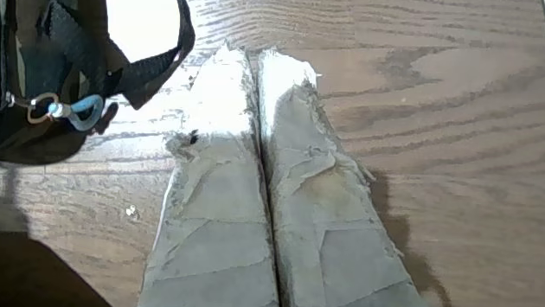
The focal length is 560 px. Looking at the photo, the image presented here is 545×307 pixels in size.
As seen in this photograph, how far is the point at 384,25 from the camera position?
59.0 centimetres

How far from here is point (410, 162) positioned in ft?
1.993

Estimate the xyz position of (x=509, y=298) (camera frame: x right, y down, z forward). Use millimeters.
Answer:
(245, 151, 635)

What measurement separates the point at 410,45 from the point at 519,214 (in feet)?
0.692

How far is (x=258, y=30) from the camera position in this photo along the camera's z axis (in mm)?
578

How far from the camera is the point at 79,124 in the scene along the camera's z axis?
0.504m

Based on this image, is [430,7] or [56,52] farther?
[430,7]

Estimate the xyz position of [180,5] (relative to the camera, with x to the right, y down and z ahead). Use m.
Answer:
(-0.097, -0.153, 0.564)

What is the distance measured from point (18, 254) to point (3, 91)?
0.824 feet

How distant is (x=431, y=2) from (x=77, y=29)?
0.362m

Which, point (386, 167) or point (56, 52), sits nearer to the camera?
point (56, 52)

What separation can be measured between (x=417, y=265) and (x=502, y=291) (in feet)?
0.305

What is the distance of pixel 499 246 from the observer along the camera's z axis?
24.69 inches

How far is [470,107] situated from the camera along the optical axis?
23.90 inches

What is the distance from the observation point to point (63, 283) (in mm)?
579

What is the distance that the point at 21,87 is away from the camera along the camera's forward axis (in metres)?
0.401

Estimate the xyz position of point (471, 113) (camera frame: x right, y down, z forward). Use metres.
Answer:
(0.204, -0.043, 0.608)

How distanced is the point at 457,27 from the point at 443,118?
0.096 meters

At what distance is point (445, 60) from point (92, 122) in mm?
368

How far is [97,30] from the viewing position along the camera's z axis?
56.1 cm
